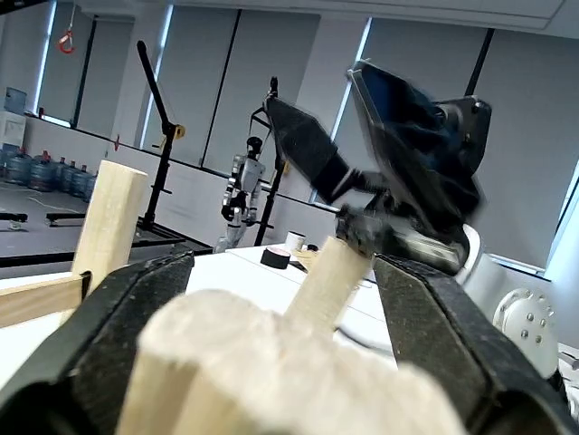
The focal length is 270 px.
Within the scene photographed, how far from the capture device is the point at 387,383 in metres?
0.06

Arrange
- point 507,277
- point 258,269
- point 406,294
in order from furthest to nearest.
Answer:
point 258,269, point 507,277, point 406,294

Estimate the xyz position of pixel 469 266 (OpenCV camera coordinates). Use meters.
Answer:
(0.109, 0.018, 0.167)

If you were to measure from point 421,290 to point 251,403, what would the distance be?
4.8 centimetres

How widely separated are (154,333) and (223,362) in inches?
0.79

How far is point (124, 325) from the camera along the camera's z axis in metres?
0.06

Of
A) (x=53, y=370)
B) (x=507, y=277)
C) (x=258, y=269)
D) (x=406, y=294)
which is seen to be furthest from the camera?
(x=258, y=269)

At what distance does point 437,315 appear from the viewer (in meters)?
0.06

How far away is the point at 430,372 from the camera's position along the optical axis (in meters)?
0.06

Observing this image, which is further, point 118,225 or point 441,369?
point 118,225

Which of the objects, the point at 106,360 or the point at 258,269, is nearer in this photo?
the point at 106,360

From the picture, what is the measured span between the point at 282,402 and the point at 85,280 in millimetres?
231

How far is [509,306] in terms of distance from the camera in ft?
0.59

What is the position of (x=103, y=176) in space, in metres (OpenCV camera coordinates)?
(-0.148, -0.048, 0.219)

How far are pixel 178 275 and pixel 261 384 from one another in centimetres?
4.5

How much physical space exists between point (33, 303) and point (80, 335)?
0.20 metres

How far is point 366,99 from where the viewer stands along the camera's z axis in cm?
12.5

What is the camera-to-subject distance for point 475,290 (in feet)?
0.58

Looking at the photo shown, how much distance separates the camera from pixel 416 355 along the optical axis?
0.230 feet

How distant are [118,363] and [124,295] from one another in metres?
0.01

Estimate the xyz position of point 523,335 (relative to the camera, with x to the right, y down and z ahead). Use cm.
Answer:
(14.9, 6.3, 17.5)

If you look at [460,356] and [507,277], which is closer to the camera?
[460,356]

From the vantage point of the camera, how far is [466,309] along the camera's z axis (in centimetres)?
6.2
